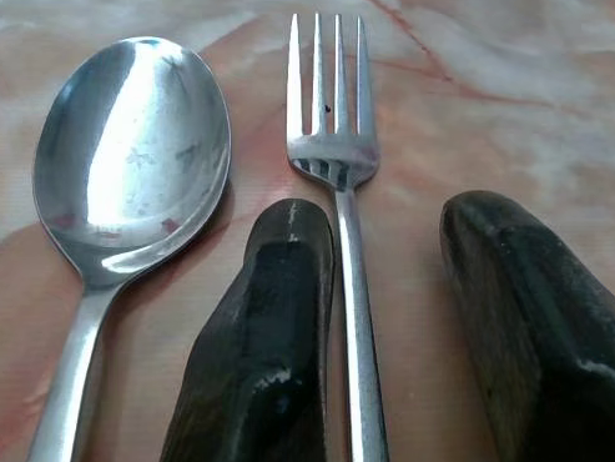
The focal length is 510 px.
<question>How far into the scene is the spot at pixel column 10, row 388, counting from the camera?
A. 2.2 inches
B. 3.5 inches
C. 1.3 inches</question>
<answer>B. 3.5 inches</answer>
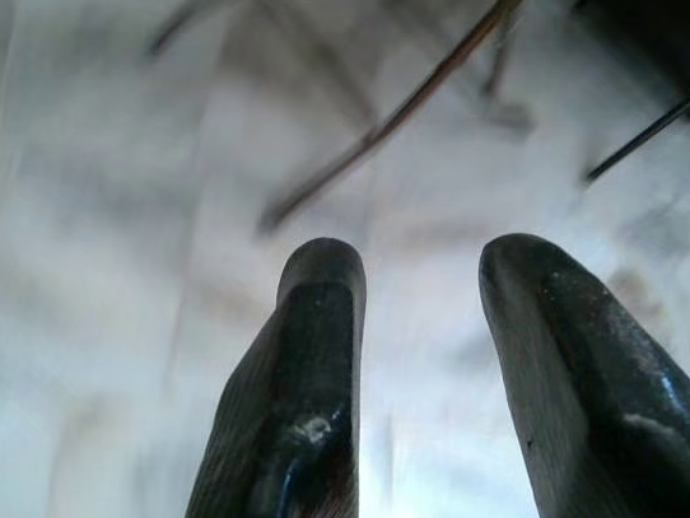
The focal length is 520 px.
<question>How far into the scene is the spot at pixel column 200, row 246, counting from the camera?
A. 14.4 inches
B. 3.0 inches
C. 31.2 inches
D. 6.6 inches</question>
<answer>C. 31.2 inches</answer>
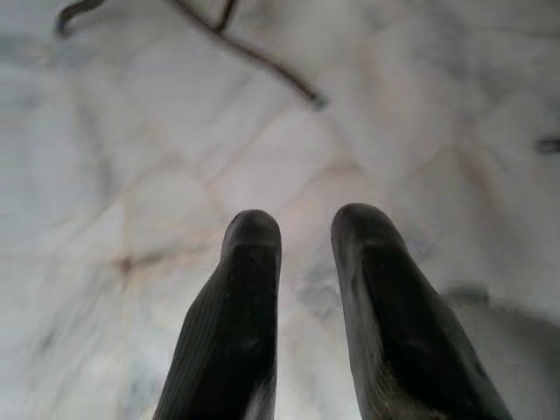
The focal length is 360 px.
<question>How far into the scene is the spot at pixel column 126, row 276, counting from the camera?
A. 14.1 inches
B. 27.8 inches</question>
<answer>B. 27.8 inches</answer>
